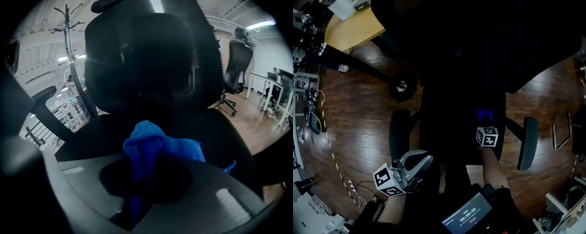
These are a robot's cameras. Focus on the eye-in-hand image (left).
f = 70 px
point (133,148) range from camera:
81 mm.
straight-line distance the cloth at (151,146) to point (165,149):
21 mm.
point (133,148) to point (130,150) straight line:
5 mm.
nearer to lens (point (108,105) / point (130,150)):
Point (130,150).
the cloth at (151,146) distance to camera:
84 mm.
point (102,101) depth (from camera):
257 mm.
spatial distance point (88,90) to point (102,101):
82 mm.
